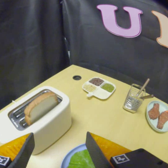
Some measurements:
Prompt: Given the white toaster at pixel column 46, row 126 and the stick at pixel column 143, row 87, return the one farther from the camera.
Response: The stick.

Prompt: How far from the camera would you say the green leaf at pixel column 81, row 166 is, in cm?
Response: Around 20.8 centimetres.

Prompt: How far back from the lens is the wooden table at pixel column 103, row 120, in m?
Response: Around 0.402 metres.

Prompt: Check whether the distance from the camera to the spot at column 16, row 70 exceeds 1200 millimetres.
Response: No.

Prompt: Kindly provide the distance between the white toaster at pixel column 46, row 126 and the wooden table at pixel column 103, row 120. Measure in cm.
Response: Around 26.4 centimetres.

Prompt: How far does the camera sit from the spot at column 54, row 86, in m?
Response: Around 0.590 metres.

